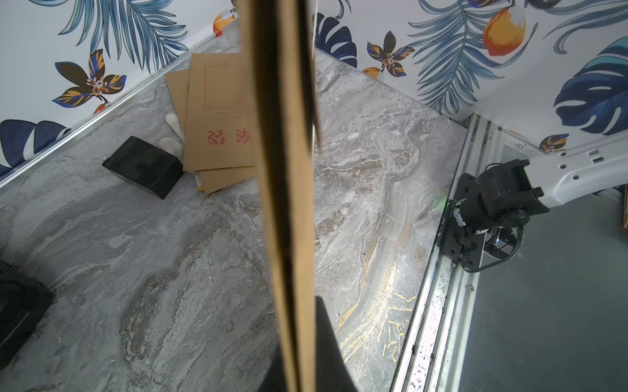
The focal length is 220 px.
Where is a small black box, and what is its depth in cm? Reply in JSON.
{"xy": [140, 162], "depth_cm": 38.5}
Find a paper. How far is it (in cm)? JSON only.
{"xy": [217, 147], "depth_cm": 45.2}
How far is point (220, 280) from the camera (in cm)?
36.0
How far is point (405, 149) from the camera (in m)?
0.524
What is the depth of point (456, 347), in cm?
35.7
